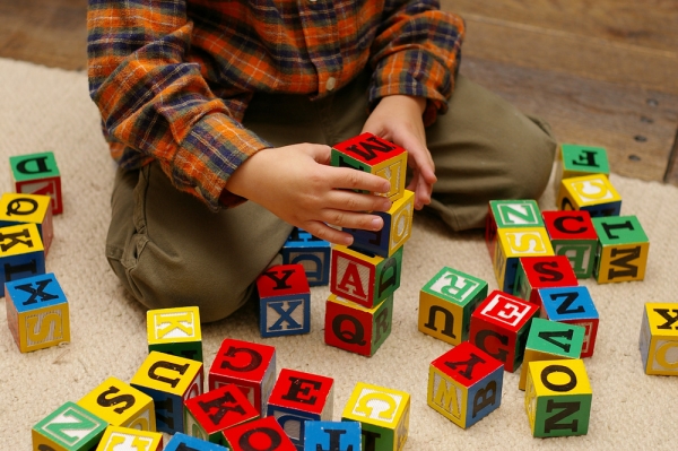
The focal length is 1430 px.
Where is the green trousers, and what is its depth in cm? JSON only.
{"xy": [252, 235], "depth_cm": 113.2}
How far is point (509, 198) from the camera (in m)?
1.243
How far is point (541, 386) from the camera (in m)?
0.992
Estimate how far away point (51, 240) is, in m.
1.206
